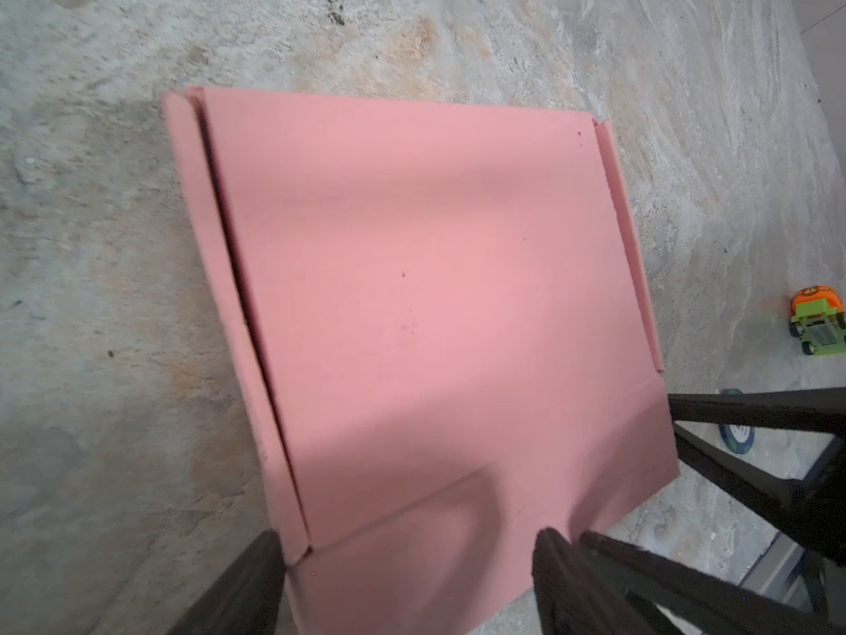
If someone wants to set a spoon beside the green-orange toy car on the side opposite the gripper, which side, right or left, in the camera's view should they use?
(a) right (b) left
(a) right
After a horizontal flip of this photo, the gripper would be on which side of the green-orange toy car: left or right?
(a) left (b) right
(b) right
